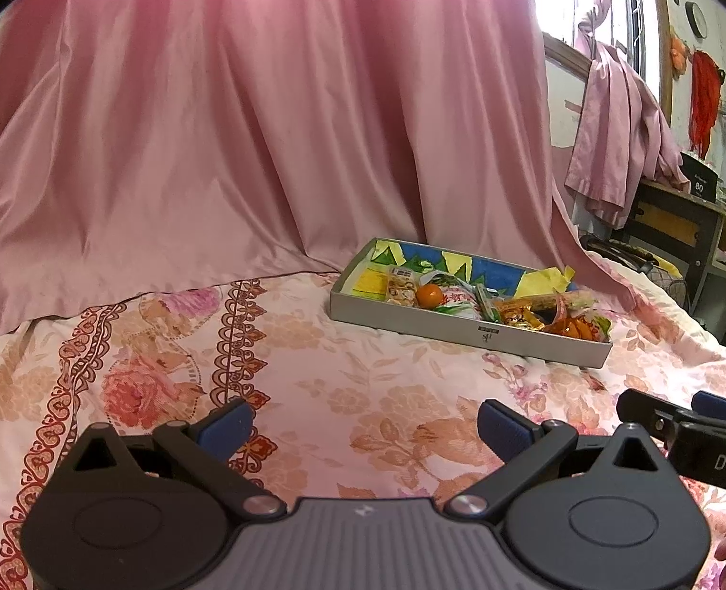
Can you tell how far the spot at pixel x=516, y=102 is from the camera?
20.4 inches.
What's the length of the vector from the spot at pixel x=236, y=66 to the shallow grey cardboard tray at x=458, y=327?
18.0 inches.
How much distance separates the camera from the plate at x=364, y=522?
Can't see any plate.
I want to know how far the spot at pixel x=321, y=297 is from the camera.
17.7 inches.
